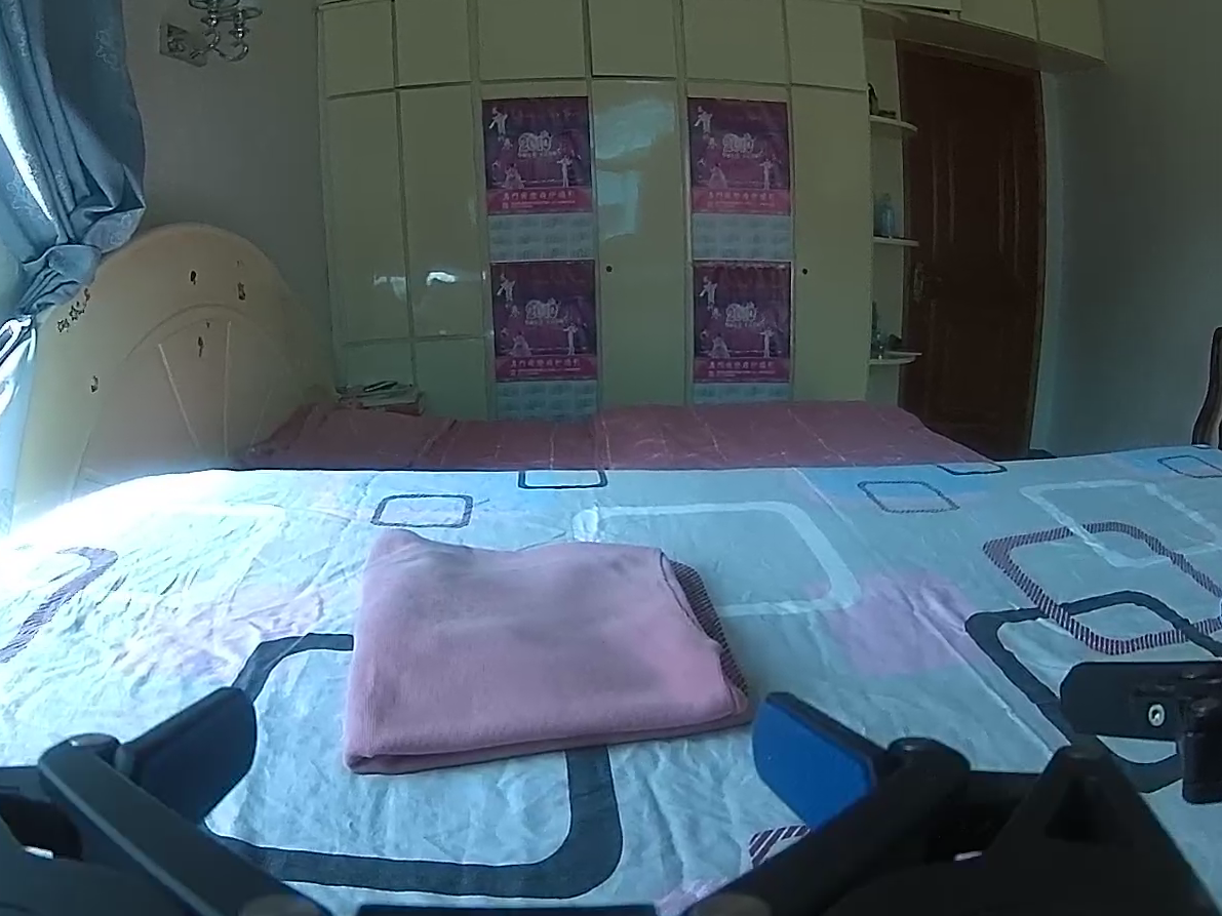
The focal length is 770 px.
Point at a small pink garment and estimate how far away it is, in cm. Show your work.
Location: (483, 653)
Endpoints: (354, 649), (725, 672)
Size in the image = √((725 - 354)² + (672 - 649)²) = 372 px
True size ≈ 23.6 cm
Depth = focal length · true size / size in the image = 770 · 23.6 / 372 = 48.8 cm
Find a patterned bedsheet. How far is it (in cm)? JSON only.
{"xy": [911, 598], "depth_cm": 58.5}
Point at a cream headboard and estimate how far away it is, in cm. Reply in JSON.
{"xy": [187, 348], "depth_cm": 156.2}
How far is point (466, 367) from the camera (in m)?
2.847
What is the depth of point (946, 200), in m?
2.891
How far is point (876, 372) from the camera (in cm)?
297.8
